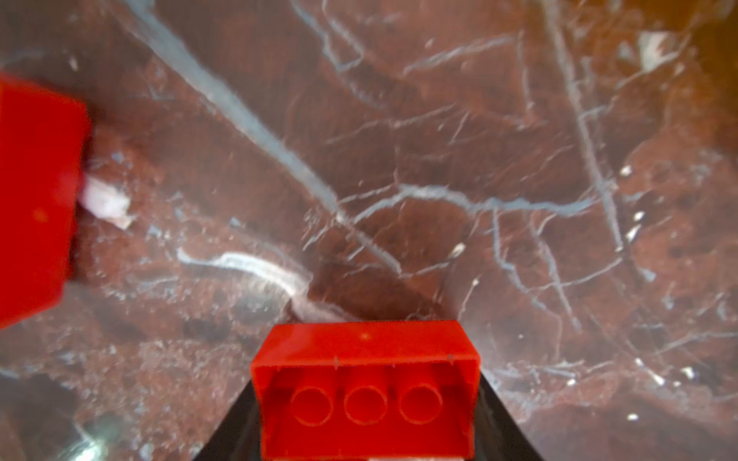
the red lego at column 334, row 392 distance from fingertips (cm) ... 2
